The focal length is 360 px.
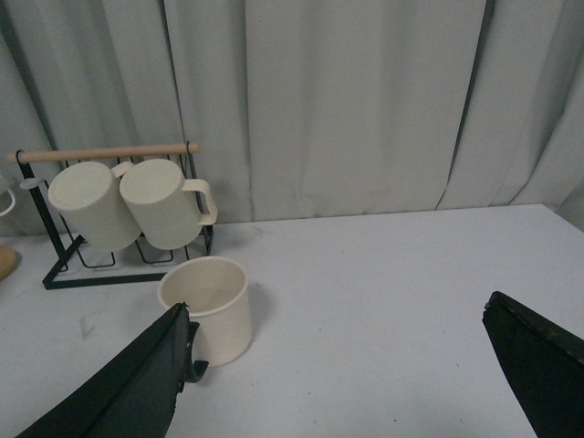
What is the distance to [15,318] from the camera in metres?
0.46

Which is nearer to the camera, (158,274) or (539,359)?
(539,359)

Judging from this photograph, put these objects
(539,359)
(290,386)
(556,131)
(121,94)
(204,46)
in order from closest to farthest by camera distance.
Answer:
(539,359), (290,386), (204,46), (121,94), (556,131)

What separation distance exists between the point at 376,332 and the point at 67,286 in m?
0.43

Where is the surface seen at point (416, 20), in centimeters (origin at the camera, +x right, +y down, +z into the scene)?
(16.2, -26.5, 47.0)

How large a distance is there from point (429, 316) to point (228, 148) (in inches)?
14.49

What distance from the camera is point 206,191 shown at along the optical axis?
1.446ft

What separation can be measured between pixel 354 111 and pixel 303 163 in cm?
11.1

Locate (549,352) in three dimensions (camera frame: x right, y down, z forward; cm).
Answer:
(5.5, 2.8, 7.7)

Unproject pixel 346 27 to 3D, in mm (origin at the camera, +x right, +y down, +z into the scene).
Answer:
(70, -253, 467)

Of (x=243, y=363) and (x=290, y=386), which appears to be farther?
(x=243, y=363)

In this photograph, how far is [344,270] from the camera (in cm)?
52.9

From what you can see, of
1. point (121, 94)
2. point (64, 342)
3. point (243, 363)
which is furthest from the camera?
point (121, 94)

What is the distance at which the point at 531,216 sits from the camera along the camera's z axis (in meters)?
0.65

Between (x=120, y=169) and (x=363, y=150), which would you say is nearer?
(x=120, y=169)

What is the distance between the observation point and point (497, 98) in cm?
53.4

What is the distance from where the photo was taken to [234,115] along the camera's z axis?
525 millimetres

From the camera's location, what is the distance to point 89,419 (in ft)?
0.20

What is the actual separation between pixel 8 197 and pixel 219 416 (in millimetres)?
484

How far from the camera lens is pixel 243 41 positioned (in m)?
0.47

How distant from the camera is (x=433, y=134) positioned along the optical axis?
0.57 m

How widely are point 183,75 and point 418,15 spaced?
31.6 cm

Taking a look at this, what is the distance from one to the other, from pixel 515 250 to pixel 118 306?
58.7 centimetres
